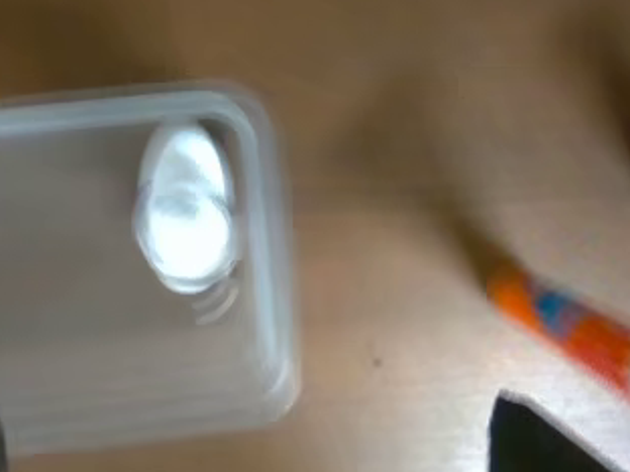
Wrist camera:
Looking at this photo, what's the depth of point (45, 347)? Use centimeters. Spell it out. thirty-four centimetres
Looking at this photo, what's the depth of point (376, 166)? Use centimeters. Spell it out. thirty-five centimetres
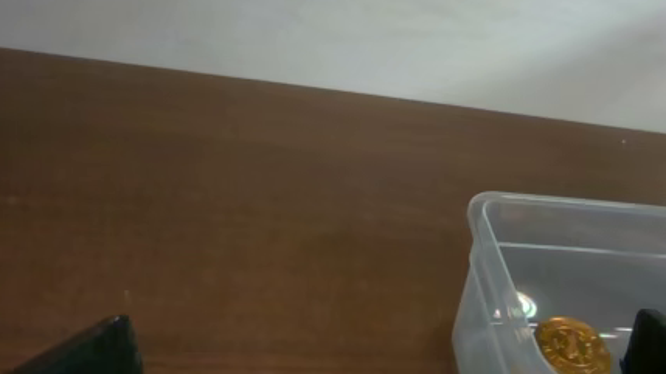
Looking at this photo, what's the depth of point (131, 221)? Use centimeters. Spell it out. thirty-eight centimetres
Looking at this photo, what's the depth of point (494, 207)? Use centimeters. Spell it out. twenty-seven centimetres
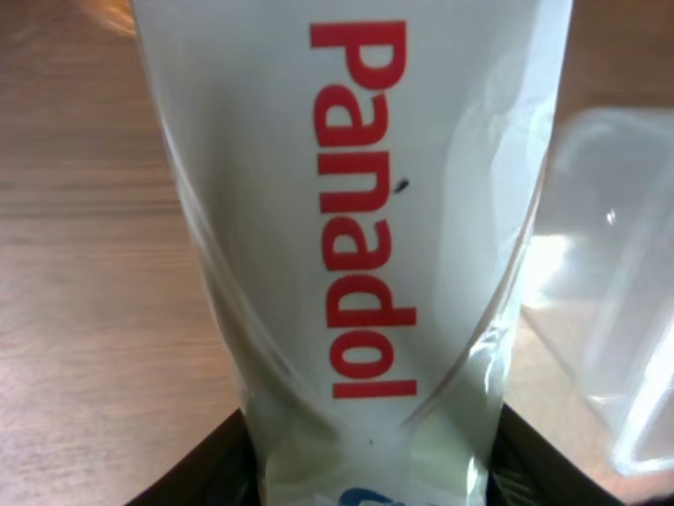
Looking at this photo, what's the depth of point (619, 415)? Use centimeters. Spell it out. fifteen centimetres
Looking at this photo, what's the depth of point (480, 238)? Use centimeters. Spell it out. six centimetres
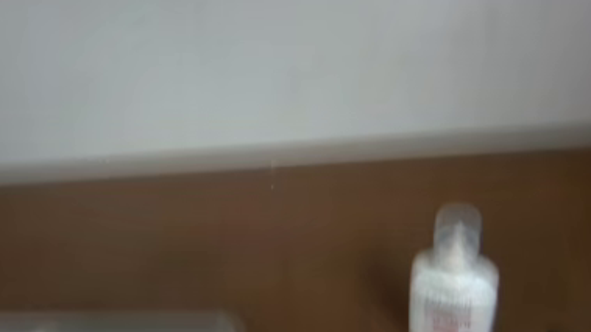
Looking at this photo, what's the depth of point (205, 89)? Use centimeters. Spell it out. sixty-six centimetres
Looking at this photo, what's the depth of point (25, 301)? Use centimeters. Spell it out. fifty-five centimetres
